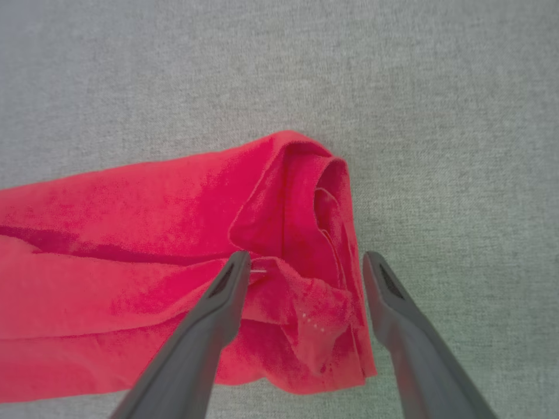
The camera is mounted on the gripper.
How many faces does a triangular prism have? Five faces
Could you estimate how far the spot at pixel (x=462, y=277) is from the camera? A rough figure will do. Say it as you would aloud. twelve centimetres
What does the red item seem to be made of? Soft fabric
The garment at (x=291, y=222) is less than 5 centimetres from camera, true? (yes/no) no
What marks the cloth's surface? Folds and wrinkles
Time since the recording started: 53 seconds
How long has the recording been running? The recording has been running for 53 seconds.
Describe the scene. A piece of red cloth lies loosely folded on a plain grey surface, running off the left side of the view. Two dark gripper fingers reach in from the bottom, on either side of its crumpled end.
